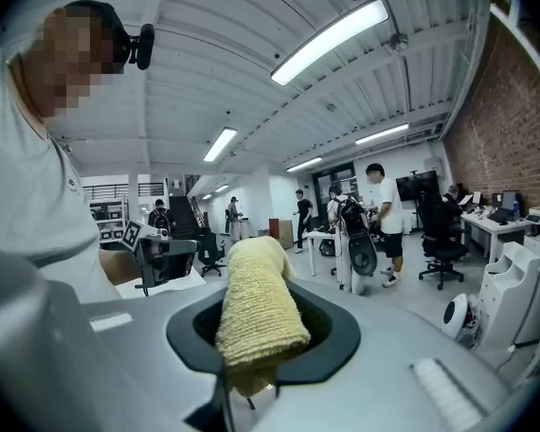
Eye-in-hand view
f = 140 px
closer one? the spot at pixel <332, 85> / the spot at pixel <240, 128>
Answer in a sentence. From the camera's viewpoint, the closer of the spot at pixel <332, 85> and the spot at pixel <240, 128> is the spot at pixel <332, 85>.
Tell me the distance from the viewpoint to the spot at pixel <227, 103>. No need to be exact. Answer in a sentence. The estimated depth of the spot at pixel <227, 103> from the camera is 170 cm.
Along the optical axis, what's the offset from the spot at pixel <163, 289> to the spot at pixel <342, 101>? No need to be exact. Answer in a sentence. From the viewpoint, the spot at pixel <342, 101> is farther than the spot at pixel <163, 289> by approximately 100 cm.
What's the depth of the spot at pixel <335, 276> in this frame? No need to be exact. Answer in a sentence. In this image, the depth of the spot at pixel <335, 276> is roughly 216 cm.
